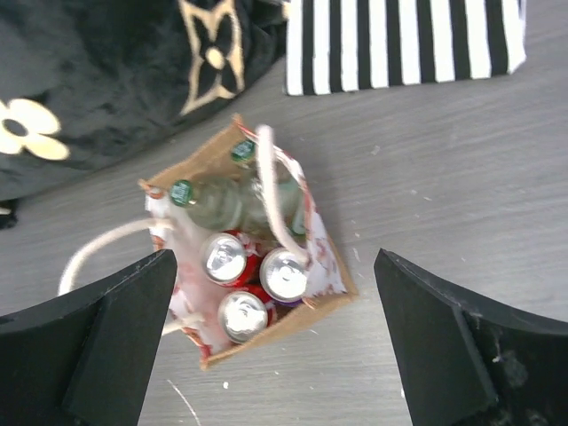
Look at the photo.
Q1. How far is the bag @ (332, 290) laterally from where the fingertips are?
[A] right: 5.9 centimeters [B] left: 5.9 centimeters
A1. [A]

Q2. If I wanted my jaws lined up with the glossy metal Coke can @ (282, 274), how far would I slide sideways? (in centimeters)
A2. Right: 0.6 centimeters.

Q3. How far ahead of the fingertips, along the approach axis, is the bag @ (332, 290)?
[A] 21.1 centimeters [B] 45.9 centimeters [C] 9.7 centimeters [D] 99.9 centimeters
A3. [C]

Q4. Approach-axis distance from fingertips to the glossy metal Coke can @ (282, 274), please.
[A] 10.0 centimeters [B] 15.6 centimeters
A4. [A]

